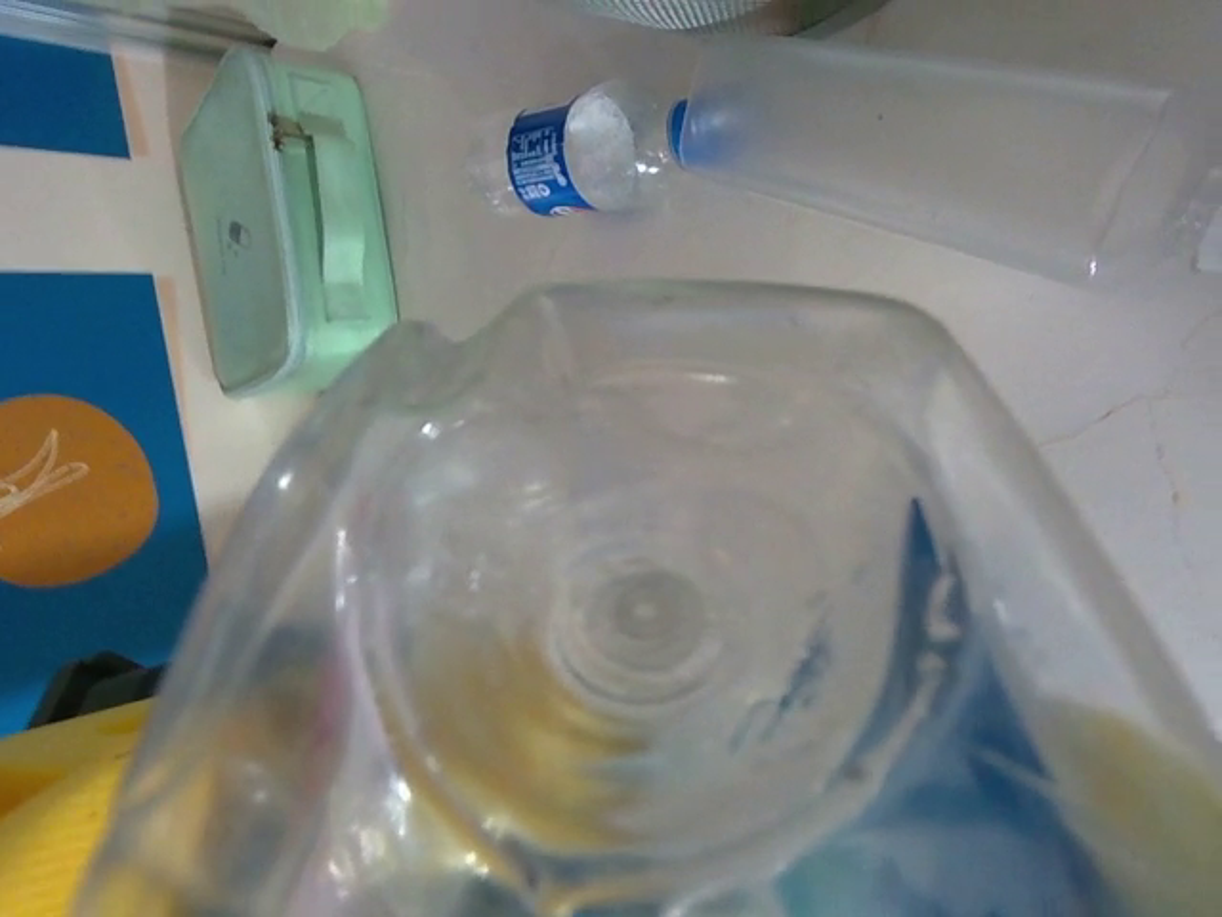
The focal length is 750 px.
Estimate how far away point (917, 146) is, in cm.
24.8
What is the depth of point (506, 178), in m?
0.396
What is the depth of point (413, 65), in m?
0.554
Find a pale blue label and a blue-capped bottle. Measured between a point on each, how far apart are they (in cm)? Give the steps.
Pale blue label: pixel (541, 180), depth ≈ 37.8 cm
Blue-capped bottle: pixel (596, 151), depth ≈ 35.9 cm
Gap across the image ≈ 2.9 cm
Depth gap = 37.8 − 35.9 = 1.9 cm
Straight-line distance = √(gap across the image² + depth gap²) = √(2.9² + 1.9²) = 3.5 cm
